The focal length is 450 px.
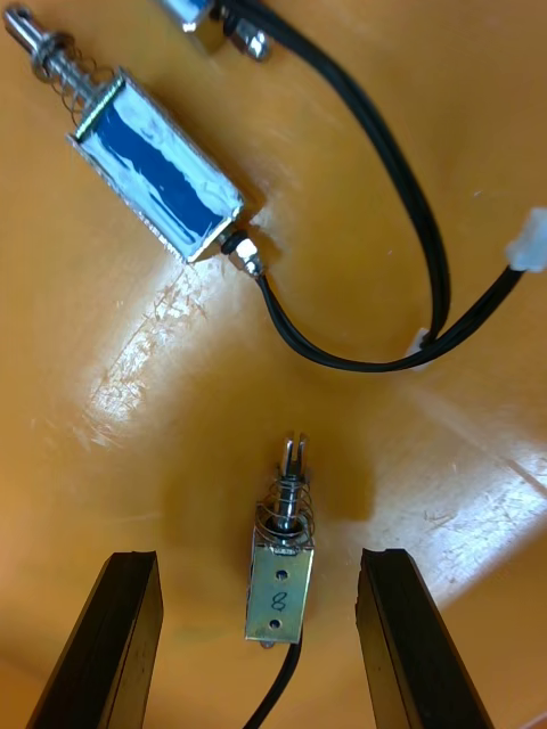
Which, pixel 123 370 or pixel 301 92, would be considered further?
pixel 123 370

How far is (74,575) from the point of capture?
0.126 metres

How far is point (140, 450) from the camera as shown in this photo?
0.110 metres

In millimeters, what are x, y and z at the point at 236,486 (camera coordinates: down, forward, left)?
(33, 112, 7)

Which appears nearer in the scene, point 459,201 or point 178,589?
point 459,201

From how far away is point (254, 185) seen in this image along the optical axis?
0.088 m

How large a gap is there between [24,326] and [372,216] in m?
0.080

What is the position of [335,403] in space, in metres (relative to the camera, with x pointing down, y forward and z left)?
(0.011, 0.102, -0.017)

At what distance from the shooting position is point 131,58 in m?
0.082

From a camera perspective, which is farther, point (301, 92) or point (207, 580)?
point (207, 580)

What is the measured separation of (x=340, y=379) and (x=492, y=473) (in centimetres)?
4.4

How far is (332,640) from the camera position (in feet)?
0.419

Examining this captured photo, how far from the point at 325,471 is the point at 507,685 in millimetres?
90

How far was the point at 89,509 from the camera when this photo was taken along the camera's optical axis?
4.63 inches

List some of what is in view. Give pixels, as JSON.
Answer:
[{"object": "black cable", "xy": [429, 242]}]

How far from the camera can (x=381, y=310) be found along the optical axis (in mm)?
94

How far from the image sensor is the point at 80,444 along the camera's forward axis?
11.1 centimetres
